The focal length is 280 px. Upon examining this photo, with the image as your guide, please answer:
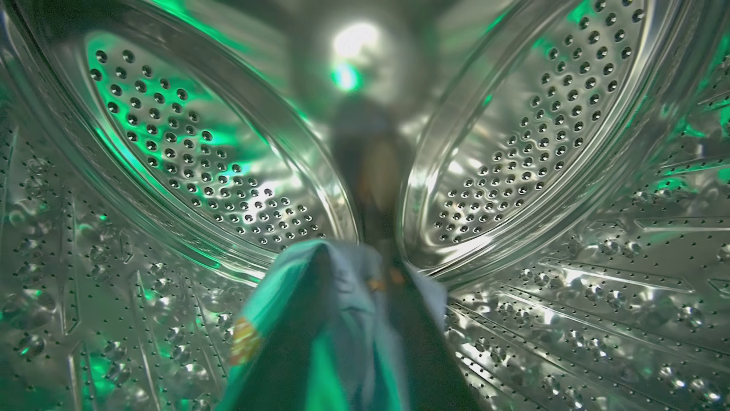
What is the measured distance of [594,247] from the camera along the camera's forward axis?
25.7 centimetres

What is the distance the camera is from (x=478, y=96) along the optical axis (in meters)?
0.239

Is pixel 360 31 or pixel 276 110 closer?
pixel 360 31

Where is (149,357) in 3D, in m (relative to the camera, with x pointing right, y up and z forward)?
(-0.171, -0.127, 0.219)

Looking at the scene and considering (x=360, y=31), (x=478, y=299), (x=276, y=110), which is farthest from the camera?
(x=478, y=299)

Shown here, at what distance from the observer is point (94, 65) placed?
21.1 centimetres

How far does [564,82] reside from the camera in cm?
23.3

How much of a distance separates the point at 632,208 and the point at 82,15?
46.8 cm

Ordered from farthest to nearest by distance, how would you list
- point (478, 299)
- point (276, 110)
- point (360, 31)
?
1. point (478, 299)
2. point (276, 110)
3. point (360, 31)

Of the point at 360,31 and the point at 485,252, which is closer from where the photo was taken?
the point at 360,31

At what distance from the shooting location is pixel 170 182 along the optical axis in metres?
0.276

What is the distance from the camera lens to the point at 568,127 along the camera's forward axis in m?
0.256

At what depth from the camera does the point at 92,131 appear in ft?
0.773

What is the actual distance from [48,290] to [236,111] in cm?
19.0

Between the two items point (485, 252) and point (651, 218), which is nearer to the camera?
point (651, 218)

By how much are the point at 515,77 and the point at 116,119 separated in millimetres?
345

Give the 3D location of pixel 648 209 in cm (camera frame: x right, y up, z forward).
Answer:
(24.4, -0.8, 22.7)

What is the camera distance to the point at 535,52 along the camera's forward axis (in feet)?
0.721

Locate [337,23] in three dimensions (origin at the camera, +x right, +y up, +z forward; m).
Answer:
(-0.017, 0.130, 0.203)

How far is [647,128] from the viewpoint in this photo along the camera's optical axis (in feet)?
0.769

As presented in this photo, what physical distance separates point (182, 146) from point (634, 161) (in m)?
0.416

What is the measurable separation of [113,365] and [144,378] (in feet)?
0.080

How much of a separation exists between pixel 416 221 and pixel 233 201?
19.6 cm
